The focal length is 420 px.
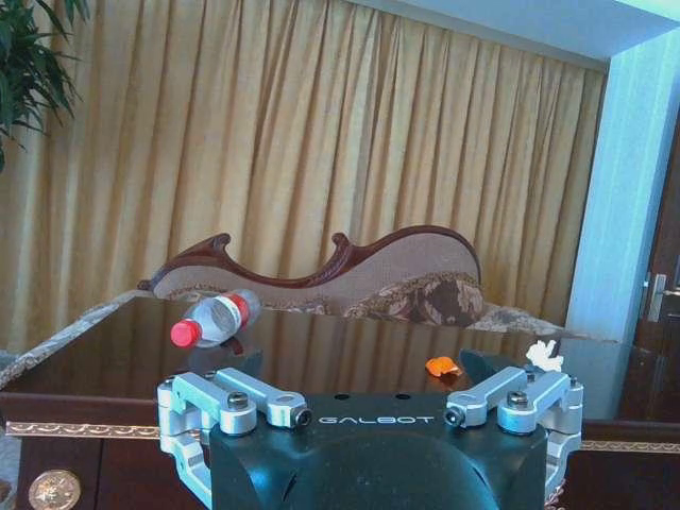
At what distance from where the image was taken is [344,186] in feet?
8.43

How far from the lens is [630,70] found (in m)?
2.36

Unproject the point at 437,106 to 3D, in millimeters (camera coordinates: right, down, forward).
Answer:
(621, -1000, 2720)

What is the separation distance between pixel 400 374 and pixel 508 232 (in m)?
2.60

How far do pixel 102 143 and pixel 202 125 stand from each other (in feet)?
1.76

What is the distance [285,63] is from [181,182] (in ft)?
3.04

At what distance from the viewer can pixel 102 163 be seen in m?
2.28

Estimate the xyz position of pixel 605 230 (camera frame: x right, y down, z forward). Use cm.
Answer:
(151.7, -17.5, 239.7)

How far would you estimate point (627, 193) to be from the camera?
89.83 inches

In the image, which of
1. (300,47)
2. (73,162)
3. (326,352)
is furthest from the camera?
(300,47)

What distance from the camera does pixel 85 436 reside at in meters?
0.40

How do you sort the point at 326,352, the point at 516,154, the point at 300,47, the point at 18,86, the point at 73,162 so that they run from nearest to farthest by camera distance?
the point at 326,352
the point at 18,86
the point at 73,162
the point at 300,47
the point at 516,154

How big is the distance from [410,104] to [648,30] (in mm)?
1288

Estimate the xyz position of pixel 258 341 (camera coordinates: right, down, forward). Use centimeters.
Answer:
(-12.5, 12.2, 63.1)

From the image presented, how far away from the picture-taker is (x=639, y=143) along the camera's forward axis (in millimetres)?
2246

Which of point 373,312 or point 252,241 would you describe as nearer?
point 373,312

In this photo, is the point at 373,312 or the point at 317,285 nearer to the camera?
the point at 373,312

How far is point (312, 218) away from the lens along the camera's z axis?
2563 millimetres

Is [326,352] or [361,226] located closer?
[326,352]

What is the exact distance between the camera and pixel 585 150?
118.00 inches

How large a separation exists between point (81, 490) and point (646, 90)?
9.439 feet

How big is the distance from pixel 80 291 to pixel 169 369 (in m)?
2.21

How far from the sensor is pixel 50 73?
169.0cm
